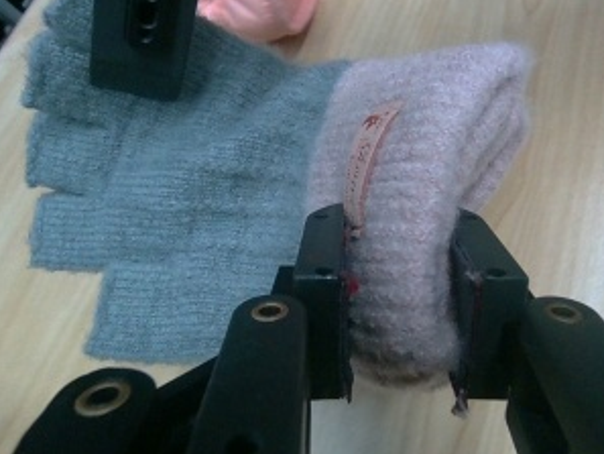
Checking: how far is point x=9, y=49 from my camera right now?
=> 45.1cm
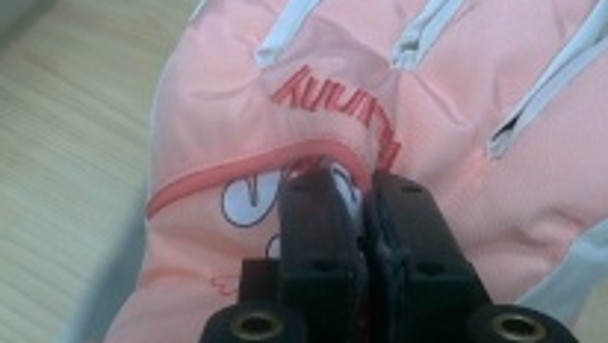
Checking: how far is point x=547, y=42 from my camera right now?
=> 13.3cm
